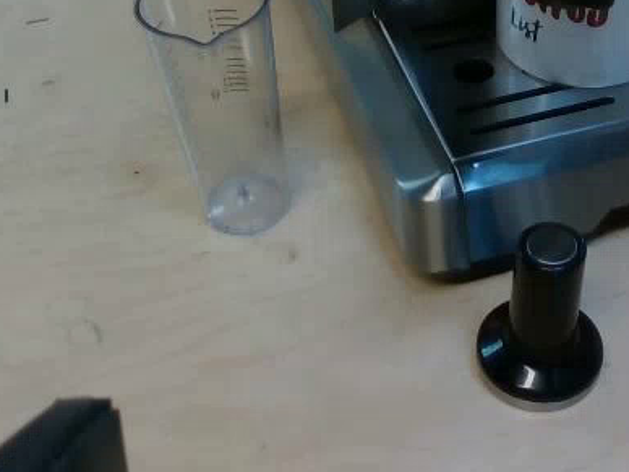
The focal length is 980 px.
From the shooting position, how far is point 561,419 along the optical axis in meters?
0.370

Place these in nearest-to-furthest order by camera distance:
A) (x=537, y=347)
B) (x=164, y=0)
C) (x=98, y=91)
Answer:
1. (x=537, y=347)
2. (x=164, y=0)
3. (x=98, y=91)

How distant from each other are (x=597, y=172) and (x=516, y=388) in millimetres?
95

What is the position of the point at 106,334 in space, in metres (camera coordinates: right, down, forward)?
(-0.086, 0.041, 0.420)

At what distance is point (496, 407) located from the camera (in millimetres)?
376

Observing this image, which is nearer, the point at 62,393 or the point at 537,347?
the point at 537,347

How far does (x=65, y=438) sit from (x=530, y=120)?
1.088 ft

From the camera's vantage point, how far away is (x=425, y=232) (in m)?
0.397

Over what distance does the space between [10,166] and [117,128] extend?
0.178 ft

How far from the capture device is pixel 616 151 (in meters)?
0.394

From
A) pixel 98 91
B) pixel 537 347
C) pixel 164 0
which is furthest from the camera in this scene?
pixel 98 91

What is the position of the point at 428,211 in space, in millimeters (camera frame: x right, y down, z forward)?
(46, -10, 390)

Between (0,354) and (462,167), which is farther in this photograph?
(0,354)

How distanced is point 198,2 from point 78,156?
4.99 inches

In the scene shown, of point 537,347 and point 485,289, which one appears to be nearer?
point 537,347

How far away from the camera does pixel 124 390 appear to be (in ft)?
1.309

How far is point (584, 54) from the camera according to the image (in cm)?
40.4

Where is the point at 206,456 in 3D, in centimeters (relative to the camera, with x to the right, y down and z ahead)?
(-4.0, 8.3, 37.4)

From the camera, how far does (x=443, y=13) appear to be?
0.459 metres

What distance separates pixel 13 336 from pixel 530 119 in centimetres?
23.4

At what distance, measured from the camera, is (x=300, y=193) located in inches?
18.43

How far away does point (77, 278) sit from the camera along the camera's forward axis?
443 millimetres

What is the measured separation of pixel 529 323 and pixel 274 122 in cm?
14.3
